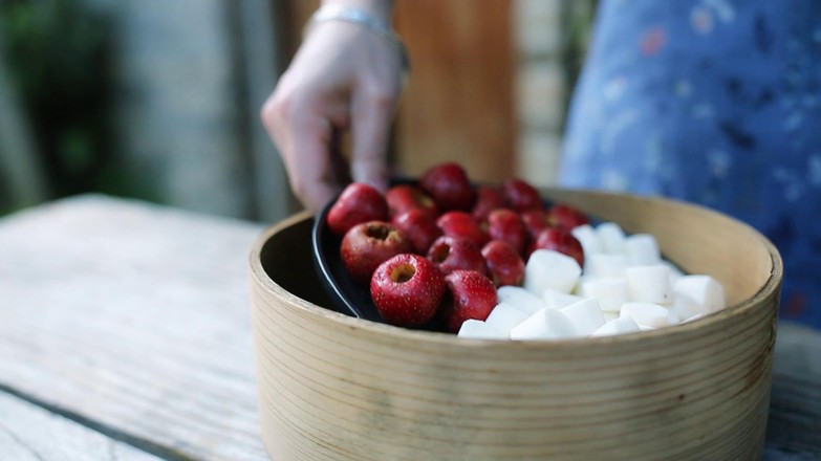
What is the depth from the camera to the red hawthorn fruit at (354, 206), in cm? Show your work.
Edge pixels: (326, 220), (386, 199)
Physical span across the line of sight: about 2.6 cm
Span in the image = sqrt((386 - 326)^2 + (220 - 199)^2) = 64 px
Focal length: about 1280 px
Depth = focal length * physical span / span in the image = 1280 * 2.6 / 64 = 52.0 cm
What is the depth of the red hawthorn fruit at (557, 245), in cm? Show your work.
Edge pixels: (532, 242), (584, 258)
Physical span across the line of sight: about 2.2 cm
Span in the image = sqrt((584 - 532)^2 + (258 - 242)^2) = 54 px
Depth = focal length * physical span / span in the image = 1280 * 2.2 / 54 = 52.1 cm
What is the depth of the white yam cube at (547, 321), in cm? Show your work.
Edge pixels: (510, 334), (577, 333)
Physical span across the line of sight: about 2.3 cm
Span in the image = sqrt((577 - 510)^2 + (334 - 333)^2) = 67 px
Depth = focal length * physical span / span in the image = 1280 * 2.3 / 67 = 43.9 cm
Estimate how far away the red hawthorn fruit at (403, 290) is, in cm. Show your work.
Edge pixels: (370, 290), (445, 290)
Physical span across the line of sight: about 2.7 cm
Span in the image = 445 - 370 = 75 px
Depth = focal length * physical span / span in the image = 1280 * 2.7 / 75 = 46.1 cm
